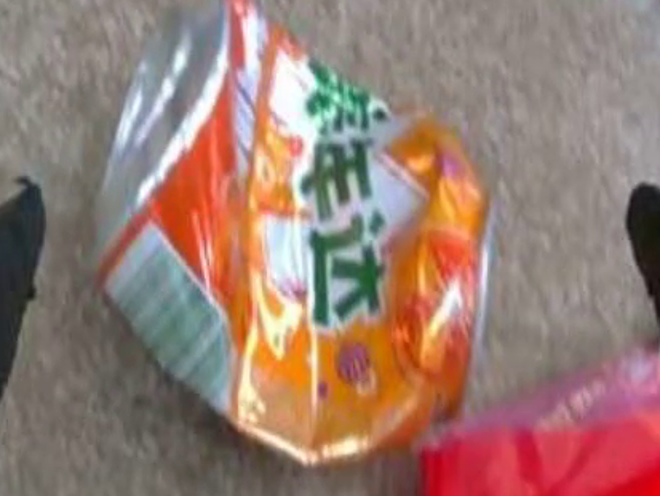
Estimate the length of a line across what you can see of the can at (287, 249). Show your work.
Actual span ≈ 9.2 cm
Edges: (195, 391), (382, 103)
Apparent span = sqrt((382 - 195)^2 + (391 - 103)^2) = 343 px
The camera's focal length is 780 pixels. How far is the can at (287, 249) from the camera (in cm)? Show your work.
Distance from the camera = focal length * actual span / apparent span = 780 * 9.2 / 343 = 20.9 cm
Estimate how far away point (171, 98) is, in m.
0.184
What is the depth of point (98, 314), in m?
0.210
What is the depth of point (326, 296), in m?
0.209
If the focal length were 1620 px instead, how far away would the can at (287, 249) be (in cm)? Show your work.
Distance from the camera = focal length * actual span / apparent span = 1620 * 9.2 / 343 = 43.5 cm
